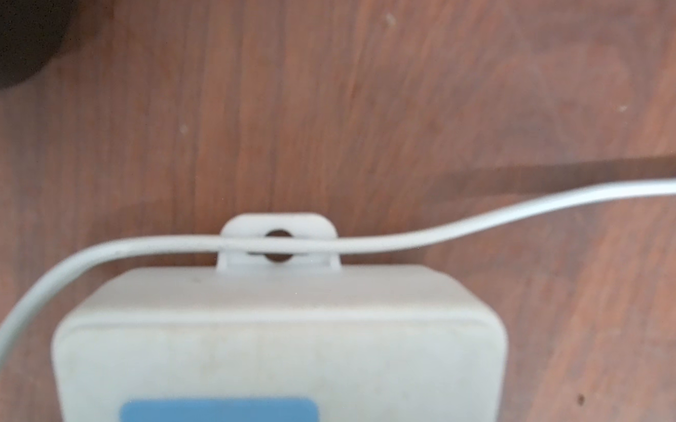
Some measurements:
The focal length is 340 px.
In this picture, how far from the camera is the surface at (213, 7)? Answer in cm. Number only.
7.0

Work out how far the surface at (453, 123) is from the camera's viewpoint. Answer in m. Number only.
0.082

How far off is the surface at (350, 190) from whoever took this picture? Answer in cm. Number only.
8.1

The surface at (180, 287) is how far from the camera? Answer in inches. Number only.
2.4

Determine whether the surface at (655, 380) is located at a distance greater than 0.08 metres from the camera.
yes

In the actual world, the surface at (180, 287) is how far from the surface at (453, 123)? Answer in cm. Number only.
6.6

